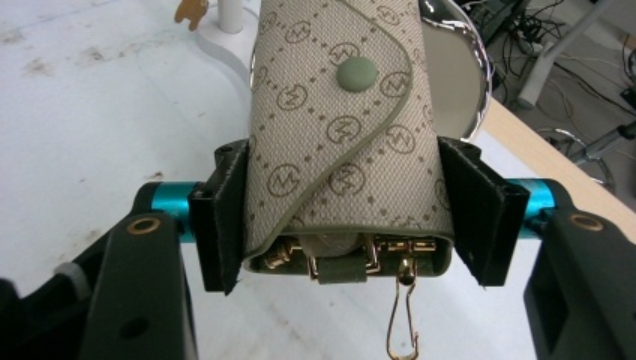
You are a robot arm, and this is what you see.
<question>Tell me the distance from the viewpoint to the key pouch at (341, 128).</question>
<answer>about 84 mm</answer>
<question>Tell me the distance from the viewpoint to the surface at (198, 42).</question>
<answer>about 274 mm</answer>
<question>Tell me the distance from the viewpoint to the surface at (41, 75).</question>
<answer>about 232 mm</answer>
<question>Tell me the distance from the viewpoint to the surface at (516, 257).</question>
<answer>about 243 mm</answer>
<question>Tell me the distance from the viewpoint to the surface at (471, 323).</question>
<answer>about 211 mm</answer>
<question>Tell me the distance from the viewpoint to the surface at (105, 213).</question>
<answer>about 196 mm</answer>
